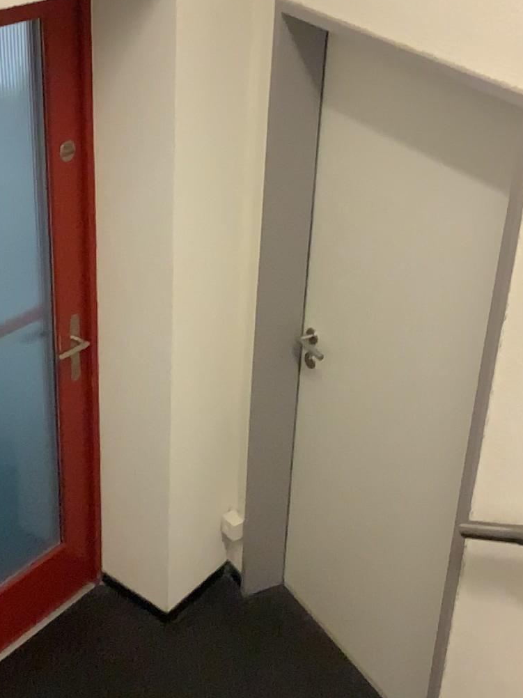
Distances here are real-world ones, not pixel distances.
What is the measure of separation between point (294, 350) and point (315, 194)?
539 millimetres

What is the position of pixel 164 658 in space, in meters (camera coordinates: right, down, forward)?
(-0.31, 0.99, 3.59)

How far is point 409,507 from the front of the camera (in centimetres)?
318

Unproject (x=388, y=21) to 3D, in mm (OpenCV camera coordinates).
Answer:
(289, -745, 2515)

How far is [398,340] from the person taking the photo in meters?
3.04

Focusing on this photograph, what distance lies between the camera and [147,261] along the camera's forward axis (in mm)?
3108

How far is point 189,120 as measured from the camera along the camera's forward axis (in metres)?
2.97

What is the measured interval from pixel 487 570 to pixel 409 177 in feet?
3.21

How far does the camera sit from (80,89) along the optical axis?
3014 millimetres

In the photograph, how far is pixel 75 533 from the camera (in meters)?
3.76

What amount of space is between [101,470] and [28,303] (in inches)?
33.8

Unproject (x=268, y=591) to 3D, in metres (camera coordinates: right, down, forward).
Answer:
(0.02, 0.83, 3.87)

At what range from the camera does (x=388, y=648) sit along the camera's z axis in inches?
134

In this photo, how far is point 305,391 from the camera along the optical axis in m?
3.52

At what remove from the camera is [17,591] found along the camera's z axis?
144 inches
